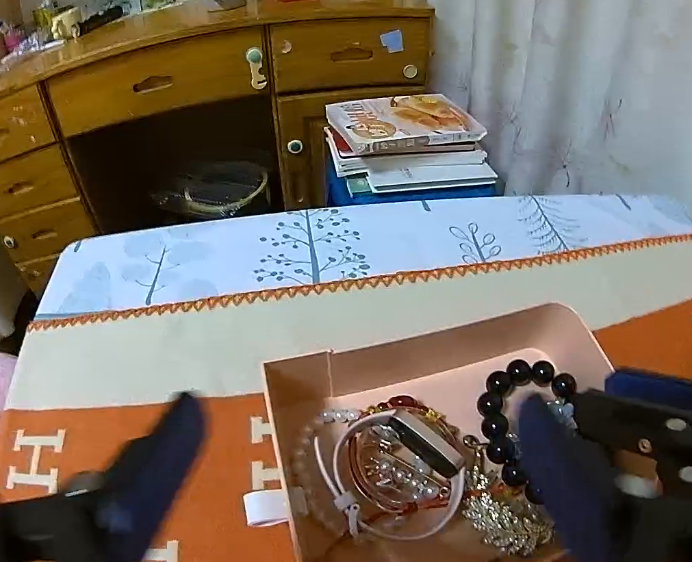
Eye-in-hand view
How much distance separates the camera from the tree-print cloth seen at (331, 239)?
Around 33.4 centimetres.
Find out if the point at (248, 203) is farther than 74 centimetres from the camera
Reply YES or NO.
YES.
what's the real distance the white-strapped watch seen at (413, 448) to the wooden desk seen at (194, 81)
Around 82.3 centimetres.
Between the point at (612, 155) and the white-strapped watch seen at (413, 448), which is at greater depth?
The point at (612, 155).
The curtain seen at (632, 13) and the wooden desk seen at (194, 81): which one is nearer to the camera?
The curtain.
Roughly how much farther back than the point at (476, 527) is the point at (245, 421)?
Around 5.4 centimetres.
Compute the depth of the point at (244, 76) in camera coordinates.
Around 77.3 centimetres.
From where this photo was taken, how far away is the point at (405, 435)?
Around 19.0 centimetres.
